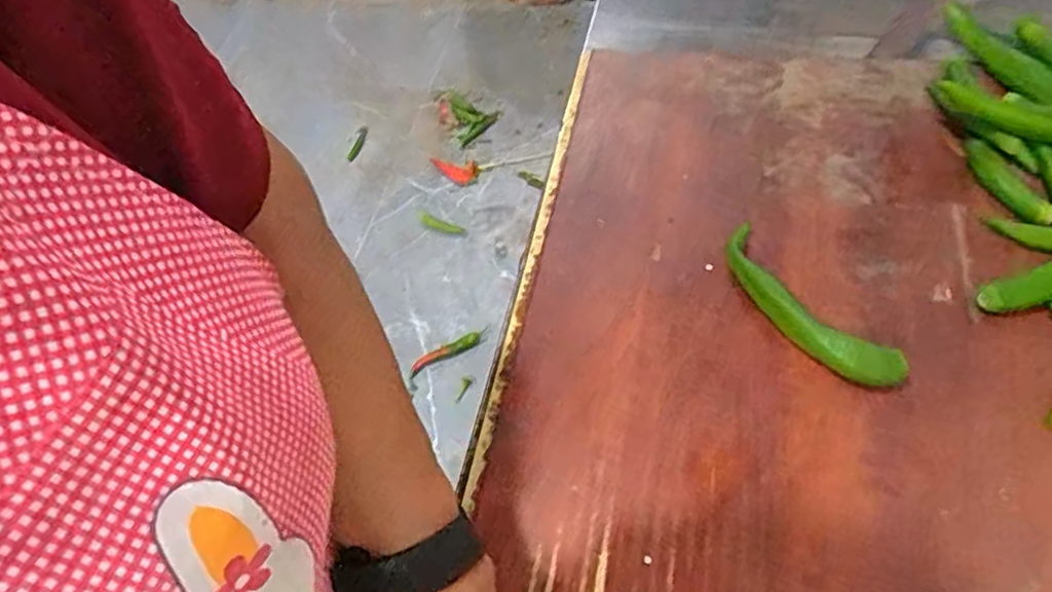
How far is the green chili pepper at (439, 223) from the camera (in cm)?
143.3
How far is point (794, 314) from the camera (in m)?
0.399
